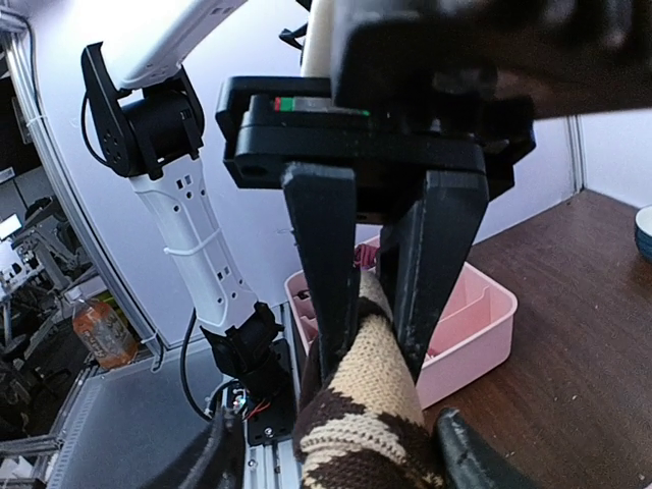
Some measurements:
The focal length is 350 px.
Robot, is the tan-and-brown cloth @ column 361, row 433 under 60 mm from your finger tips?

Yes

